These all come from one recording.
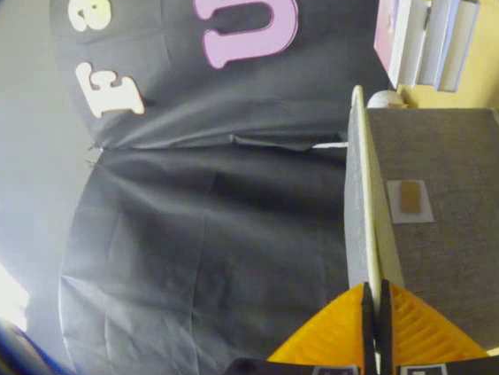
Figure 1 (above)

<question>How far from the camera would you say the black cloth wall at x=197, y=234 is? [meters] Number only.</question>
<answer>0.960</answer>
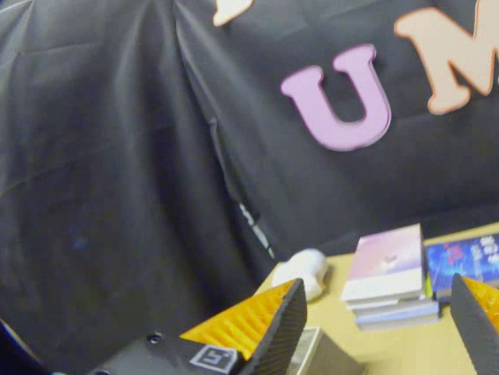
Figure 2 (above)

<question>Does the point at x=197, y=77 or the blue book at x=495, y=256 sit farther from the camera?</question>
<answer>point at x=197, y=77</answer>
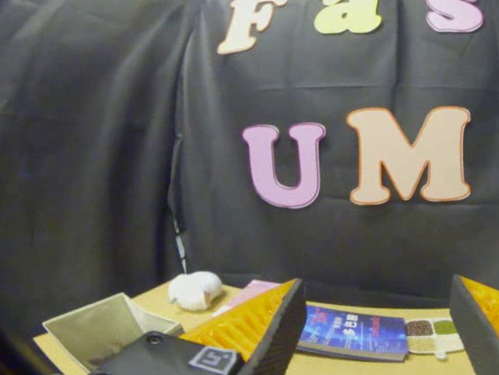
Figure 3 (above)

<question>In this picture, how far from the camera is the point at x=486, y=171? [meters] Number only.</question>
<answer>0.633</answer>
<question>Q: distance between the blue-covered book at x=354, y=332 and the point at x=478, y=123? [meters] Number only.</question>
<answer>0.758</answer>
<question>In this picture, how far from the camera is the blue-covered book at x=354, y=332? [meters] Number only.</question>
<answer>0.552</answer>
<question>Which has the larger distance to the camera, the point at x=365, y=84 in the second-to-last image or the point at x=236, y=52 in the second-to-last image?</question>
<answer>point at x=236, y=52 in the second-to-last image</answer>
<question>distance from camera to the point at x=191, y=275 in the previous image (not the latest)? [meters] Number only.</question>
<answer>0.926</answer>
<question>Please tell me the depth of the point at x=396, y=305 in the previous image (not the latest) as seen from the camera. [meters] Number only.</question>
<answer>0.434</answer>
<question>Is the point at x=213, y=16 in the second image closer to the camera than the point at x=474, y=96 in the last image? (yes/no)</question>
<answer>no</answer>
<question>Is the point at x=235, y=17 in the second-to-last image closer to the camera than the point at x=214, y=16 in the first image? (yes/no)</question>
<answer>no</answer>
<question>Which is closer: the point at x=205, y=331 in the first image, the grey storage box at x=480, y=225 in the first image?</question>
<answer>grey storage box at x=480, y=225 in the first image</answer>
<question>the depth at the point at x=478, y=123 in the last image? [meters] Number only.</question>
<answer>0.634</answer>
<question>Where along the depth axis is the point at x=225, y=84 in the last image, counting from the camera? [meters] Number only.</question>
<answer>1.118</answer>
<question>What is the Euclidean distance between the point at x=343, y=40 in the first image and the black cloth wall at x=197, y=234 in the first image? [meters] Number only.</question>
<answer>0.837</answer>
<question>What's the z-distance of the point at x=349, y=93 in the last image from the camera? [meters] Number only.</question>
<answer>0.840</answer>
